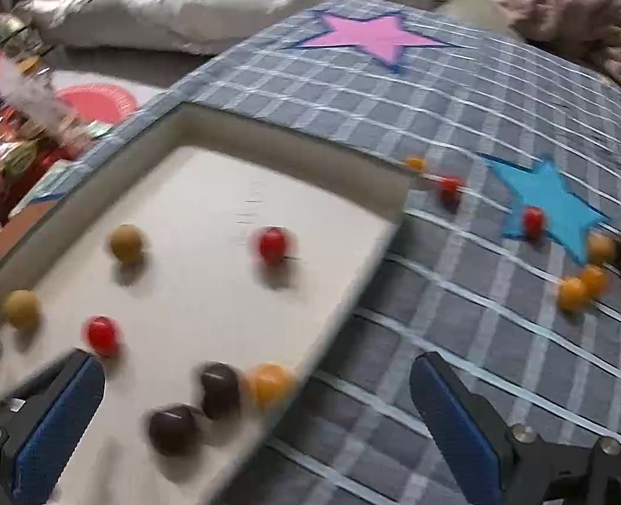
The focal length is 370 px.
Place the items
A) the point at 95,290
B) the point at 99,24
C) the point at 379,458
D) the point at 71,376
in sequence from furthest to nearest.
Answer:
the point at 99,24
the point at 95,290
the point at 379,458
the point at 71,376

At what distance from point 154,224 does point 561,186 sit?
0.336 meters

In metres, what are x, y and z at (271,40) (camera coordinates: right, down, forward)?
(-0.042, -0.274, 0.416)

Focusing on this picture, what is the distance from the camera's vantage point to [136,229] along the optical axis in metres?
0.210

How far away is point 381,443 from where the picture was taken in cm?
16.2

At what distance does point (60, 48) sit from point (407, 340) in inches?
128.65

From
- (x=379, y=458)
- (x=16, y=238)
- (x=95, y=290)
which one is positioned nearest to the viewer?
(x=379, y=458)

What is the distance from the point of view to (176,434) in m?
0.144

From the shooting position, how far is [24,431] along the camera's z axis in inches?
2.29

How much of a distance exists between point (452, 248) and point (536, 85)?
318 mm

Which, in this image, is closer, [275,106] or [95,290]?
[95,290]

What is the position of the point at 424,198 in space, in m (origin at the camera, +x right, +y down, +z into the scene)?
(0.083, -0.038, 0.253)

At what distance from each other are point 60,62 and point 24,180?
226.5cm

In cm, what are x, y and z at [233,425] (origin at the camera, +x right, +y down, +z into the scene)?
(-3.6, 8.6, 16.5)

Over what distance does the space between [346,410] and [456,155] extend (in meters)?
0.218

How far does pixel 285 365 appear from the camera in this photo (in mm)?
184

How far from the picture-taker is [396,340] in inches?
7.61

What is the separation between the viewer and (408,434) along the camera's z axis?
16.4 centimetres

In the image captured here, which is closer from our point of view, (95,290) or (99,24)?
(95,290)

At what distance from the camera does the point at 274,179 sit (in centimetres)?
26.3

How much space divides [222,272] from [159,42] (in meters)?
1.545

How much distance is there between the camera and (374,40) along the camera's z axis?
41.9 centimetres

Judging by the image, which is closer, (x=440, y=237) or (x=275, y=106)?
(x=440, y=237)
